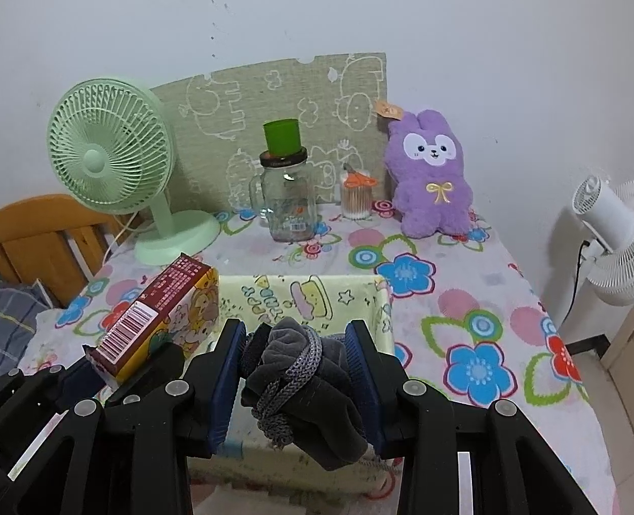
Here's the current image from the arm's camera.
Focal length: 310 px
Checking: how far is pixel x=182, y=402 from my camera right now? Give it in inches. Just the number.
2.7

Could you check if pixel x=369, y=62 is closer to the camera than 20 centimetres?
No.

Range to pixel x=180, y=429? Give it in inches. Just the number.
2.5

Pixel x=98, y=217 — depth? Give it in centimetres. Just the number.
60.1

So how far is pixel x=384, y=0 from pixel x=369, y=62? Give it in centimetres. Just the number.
12.4

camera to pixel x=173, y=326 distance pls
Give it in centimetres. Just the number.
12.6

